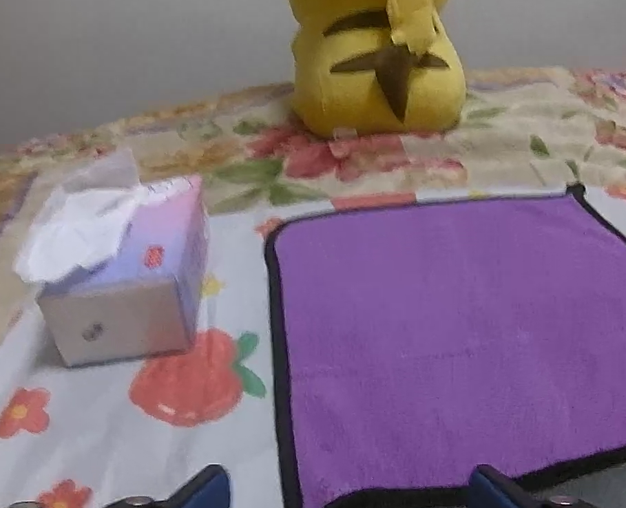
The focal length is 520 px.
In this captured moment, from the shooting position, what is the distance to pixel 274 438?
0.235 meters

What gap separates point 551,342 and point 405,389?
95 millimetres

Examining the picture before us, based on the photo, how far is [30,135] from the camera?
1522 mm

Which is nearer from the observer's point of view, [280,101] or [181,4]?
[280,101]

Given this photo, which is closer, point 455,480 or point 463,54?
point 455,480

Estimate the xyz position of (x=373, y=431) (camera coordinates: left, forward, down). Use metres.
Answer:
(-0.028, 0.229, 0.083)

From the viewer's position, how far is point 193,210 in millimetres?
352

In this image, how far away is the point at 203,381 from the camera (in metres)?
0.274

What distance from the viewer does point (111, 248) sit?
29.2 cm

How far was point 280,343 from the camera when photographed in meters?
0.291

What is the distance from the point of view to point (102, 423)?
252mm

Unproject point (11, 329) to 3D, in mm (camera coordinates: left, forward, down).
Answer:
(225, 331, 45)

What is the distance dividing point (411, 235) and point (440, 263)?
0.144ft

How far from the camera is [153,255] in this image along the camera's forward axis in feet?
0.941

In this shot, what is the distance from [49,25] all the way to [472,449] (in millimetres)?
1682

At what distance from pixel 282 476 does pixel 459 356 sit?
118mm

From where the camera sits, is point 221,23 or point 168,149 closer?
point 168,149

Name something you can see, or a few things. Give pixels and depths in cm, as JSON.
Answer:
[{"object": "yellow plush toy", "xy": [381, 18], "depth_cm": 58.8}, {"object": "purple towel", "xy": [485, 327], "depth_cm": 28.7}, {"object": "tissue box", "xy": [127, 279], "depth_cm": 27.3}]
